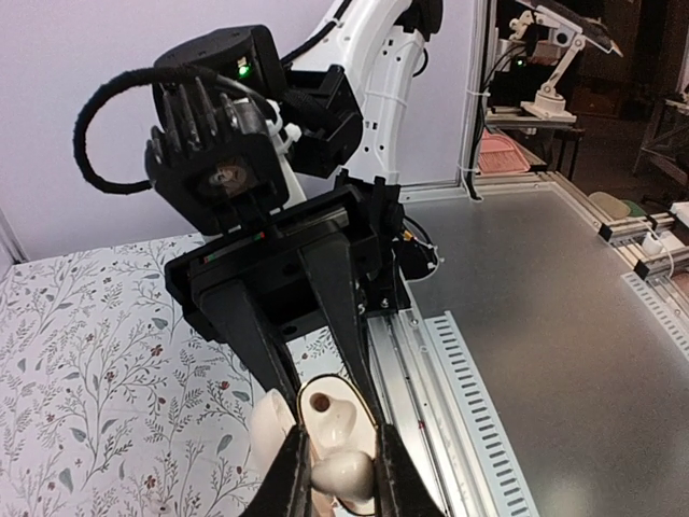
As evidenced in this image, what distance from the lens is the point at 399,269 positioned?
0.52m

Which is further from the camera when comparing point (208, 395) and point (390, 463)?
point (208, 395)

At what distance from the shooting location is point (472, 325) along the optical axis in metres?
0.45

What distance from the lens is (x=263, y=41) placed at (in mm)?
182

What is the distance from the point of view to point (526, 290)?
1.602 ft

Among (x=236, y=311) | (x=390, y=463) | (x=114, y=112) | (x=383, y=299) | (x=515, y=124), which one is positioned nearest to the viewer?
(x=390, y=463)

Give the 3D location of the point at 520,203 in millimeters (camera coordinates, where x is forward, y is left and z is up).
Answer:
(672, -359, 101)

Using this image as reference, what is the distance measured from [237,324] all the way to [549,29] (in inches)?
30.03

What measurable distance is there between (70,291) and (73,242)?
0.644ft

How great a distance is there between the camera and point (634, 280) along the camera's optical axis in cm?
48.3

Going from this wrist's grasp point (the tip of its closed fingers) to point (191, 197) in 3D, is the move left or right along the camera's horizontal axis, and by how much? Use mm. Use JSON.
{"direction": "left", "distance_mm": 44}

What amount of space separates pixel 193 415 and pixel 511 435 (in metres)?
0.35

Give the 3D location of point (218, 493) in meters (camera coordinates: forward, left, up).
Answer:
(0.292, 0.120, -0.234)

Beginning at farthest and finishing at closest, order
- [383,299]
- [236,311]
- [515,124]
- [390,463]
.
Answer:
[515,124]
[383,299]
[236,311]
[390,463]

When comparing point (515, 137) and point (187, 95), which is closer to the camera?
point (187, 95)

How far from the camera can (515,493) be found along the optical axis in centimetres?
27.5

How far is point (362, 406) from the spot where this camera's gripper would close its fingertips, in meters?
0.02

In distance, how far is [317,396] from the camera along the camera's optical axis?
0.12m

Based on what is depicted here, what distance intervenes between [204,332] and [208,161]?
0.11 meters

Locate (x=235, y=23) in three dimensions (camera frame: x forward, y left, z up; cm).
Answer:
(48.6, 16.7, 36.3)

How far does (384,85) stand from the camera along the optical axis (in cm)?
38.7

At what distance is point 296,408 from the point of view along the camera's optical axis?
0.12 metres

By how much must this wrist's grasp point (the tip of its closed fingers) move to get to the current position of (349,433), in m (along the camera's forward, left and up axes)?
(0.018, -0.002, -0.007)

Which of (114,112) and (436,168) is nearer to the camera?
(114,112)

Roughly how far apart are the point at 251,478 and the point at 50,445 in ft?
0.88

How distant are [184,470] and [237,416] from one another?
85 millimetres

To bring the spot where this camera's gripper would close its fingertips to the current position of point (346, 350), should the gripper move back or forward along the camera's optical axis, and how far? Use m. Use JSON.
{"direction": "forward", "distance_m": 0.038}
